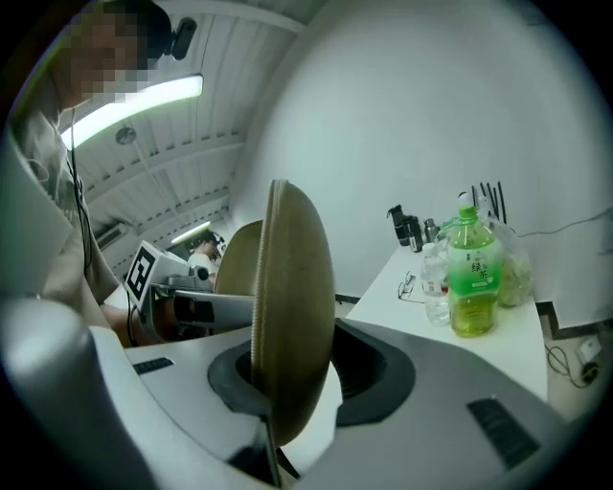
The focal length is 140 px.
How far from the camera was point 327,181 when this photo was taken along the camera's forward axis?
1.22 m

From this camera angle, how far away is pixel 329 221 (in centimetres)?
144.3

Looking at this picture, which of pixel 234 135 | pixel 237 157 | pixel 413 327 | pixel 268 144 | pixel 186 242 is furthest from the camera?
pixel 186 242

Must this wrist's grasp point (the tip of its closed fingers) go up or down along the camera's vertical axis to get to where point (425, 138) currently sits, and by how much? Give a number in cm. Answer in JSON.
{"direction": "up", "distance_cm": 66.5}

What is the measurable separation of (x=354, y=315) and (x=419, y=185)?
834 millimetres

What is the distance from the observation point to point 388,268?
0.70 m

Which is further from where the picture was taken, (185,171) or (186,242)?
(186,242)

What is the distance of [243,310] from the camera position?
114mm

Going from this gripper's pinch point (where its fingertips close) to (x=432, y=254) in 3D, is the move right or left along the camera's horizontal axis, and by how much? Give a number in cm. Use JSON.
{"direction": "right", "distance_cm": 27.6}

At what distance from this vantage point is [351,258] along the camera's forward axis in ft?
4.79

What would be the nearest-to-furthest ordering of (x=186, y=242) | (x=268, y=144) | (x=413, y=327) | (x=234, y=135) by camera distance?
(x=413, y=327) → (x=268, y=144) → (x=234, y=135) → (x=186, y=242)

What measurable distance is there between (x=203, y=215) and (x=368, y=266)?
513.6 centimetres

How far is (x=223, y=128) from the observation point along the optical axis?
4.992 ft

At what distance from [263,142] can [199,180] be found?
6.171 feet

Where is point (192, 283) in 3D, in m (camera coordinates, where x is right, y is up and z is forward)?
(-0.144, -0.043, 0.148)

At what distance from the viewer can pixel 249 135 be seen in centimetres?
170.7

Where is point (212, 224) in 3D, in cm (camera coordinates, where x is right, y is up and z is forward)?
(-333.1, 83.9, 436.7)

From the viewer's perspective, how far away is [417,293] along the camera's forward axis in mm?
440

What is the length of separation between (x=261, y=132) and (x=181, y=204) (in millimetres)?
2836

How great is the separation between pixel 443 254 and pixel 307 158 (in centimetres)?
129.3

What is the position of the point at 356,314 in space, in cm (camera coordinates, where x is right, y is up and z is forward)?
(18.1, -25.3, 51.6)

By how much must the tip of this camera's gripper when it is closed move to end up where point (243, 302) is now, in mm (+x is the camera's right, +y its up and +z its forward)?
(-51, 6, 9)

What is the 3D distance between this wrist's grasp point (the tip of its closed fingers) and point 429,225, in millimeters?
867

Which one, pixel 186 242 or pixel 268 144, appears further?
pixel 186 242

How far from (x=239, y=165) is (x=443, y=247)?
10.094 ft

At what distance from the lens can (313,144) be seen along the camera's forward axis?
1108 millimetres

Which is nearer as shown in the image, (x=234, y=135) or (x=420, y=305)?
(x=420, y=305)
